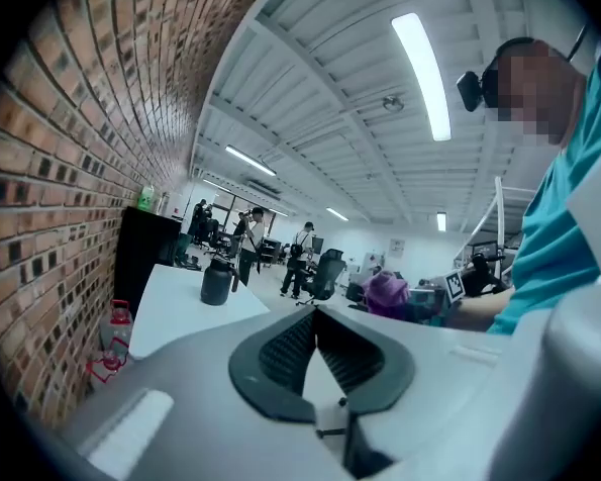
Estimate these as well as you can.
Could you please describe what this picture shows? A wide-angle view from a gripper shows a large indoor workspace with a brick wall on the left, a white table holding a dark container, a person in a blue top on the right, and other people in the background.
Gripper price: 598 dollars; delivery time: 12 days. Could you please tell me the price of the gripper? The price of the gripper is 598 dollars.
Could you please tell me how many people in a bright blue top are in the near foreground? There is one person in a bright blue top in the near foreground.
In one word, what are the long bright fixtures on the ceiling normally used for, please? Lighting
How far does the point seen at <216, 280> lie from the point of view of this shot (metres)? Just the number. 0.65
